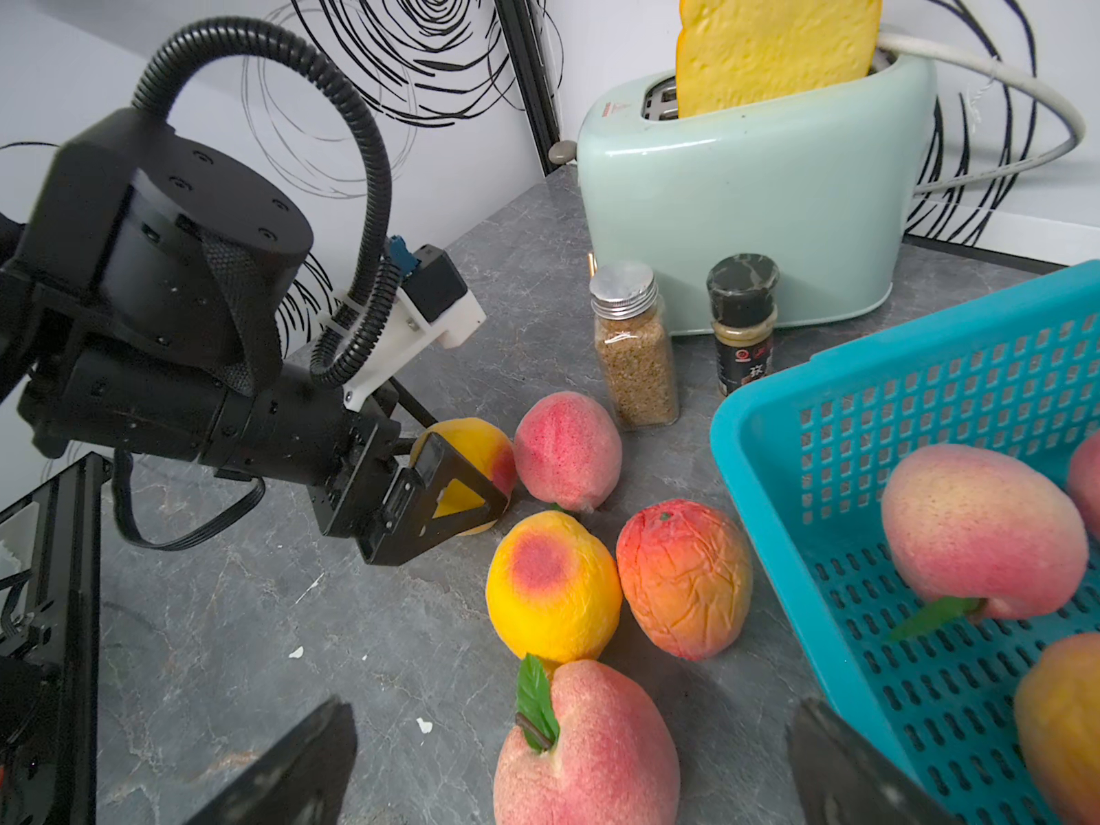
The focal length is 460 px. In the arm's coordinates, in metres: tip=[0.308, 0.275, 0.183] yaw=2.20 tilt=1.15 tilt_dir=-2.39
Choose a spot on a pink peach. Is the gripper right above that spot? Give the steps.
Pink peach: pixel (597, 764)
Where the gripper would land: (656, 739)
Error right in the image: about -0.021 m
Error up in the image: about -0.009 m
Image right, in the arm's axes = (cos(yaw), sin(yaw)) = (cos(2.20), sin(2.20)) = (-0.589, 0.808)
Image up, in the arm's axes = (-sin(yaw), cos(yaw)) = (-0.808, -0.589)
Move = error right * image right + error up * image up = -0.021 * (-0.589, 0.808) + (-0.009) * (-0.808, -0.589) = (0.020, -0.012) m
Target = tip + move = (0.308, 0.275) + (0.020, -0.012) = (0.328, 0.263) m
Length of the move = sqrt(0.020^2 + (-0.012)^2) = 0.023 m
Lined up (within 0.02 m)? 0.023 >= 0.02, so no
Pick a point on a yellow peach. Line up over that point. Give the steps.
Yellow peach: pixel (473, 437)
Where the gripper would land: (656, 739)
Error right in the image: about -0.110 m
Error up in the image: about 0.167 m
Image right, in the arm's axes = (cos(yaw), sin(yaw)) = (cos(2.20), sin(2.20)) = (-0.589, 0.808)
Image up, in the arm's axes = (-sin(yaw), cos(yaw)) = (-0.808, -0.589)
Move = error right * image right + error up * image up = -0.110 * (-0.589, 0.808) + 0.167 * (-0.808, -0.589) = (-0.070, -0.187) m
Target = tip + move = (0.308, 0.275) + (-0.070, -0.187) = (0.238, 0.088) m
Length of the move = sqrt((-0.070)^2 + (-0.187)^2) = 0.200 m
Lined up before the move (within 0.02 m)? 0.200 >= 0.02, so no
